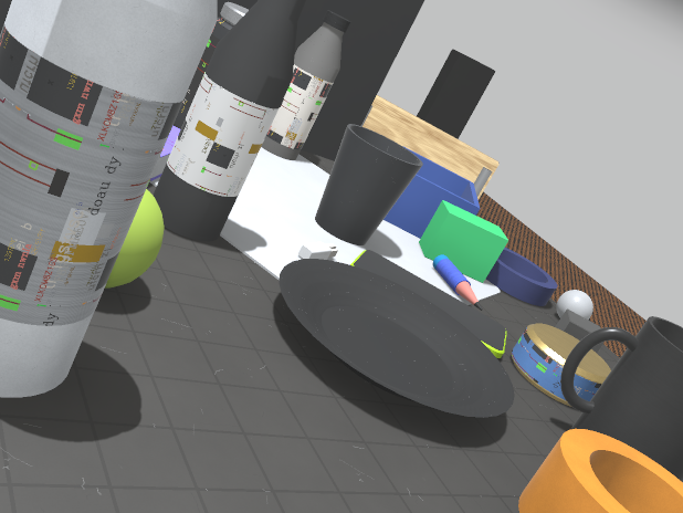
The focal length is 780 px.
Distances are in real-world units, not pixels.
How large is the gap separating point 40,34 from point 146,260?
18.5cm

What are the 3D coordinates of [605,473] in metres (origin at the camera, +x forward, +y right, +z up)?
(0.499, 0.168, -0.138)

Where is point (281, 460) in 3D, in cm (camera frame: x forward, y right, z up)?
(40.5, -3.1, -10.6)

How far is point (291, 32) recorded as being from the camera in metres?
0.56

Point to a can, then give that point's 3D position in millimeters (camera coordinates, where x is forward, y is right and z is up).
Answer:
[548, 359], at (656, 174, -87)

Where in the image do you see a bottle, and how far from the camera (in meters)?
[238, 100], 0.558 meters

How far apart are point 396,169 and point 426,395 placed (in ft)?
0.86

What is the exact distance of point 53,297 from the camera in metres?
0.34

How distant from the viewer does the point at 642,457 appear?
50.7 cm

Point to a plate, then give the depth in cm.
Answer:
(396,338), 60.2 cm

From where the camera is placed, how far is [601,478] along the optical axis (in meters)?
0.50

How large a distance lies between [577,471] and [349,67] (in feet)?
3.16

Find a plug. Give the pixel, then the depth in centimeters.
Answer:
(317, 250), 66.9 centimeters

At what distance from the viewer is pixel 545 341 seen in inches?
26.48

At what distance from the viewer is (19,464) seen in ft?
1.04

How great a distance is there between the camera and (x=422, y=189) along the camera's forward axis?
0.89 m

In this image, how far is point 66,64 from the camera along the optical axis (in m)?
0.29

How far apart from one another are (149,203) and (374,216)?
33.5cm
